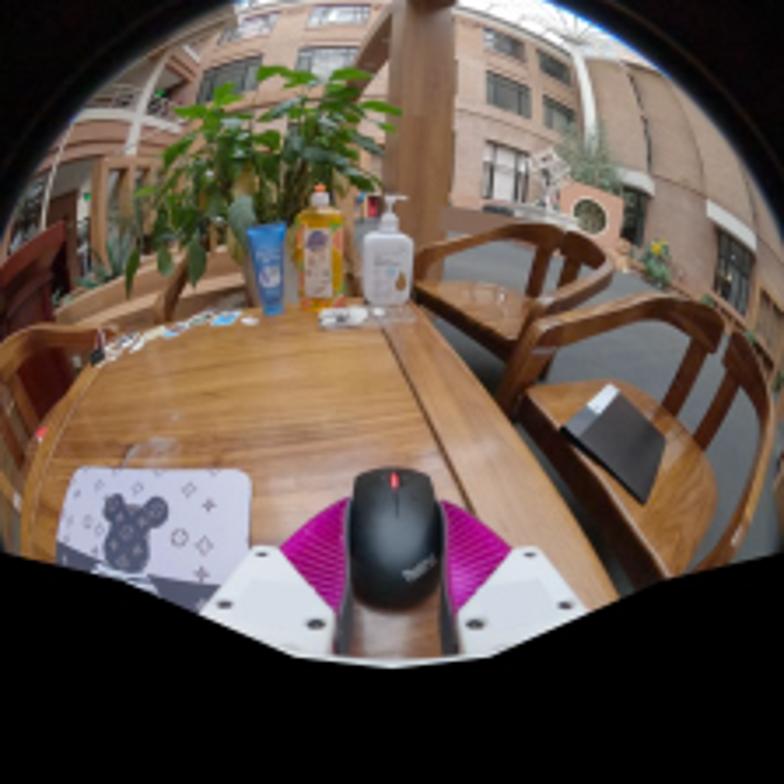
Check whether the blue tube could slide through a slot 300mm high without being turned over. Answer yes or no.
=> yes
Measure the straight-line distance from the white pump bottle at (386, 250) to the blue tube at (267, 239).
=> 203mm
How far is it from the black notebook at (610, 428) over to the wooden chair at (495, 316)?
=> 573mm
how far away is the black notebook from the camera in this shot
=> 516mm
